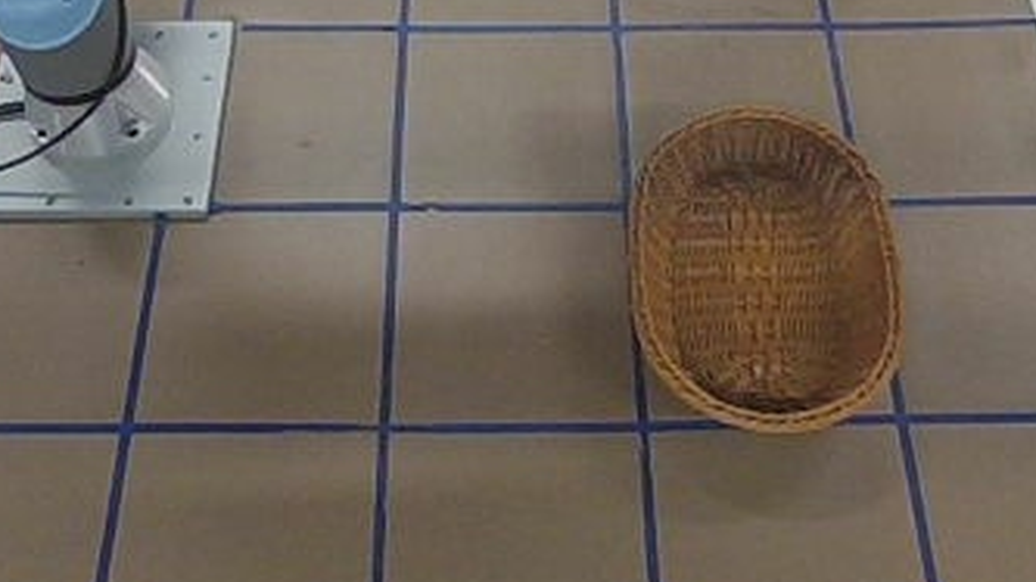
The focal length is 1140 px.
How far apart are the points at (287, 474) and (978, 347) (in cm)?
66.5
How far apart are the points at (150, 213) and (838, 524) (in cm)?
73.9
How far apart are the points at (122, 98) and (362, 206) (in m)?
0.261
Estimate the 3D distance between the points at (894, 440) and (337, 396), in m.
0.520
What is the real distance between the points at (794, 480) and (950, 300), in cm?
25.4
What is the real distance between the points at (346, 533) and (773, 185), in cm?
54.9
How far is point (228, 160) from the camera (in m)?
1.212
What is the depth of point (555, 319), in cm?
111.9
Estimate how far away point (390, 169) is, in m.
1.207
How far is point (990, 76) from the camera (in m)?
1.258
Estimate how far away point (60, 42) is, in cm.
104.6
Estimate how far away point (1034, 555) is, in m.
1.000
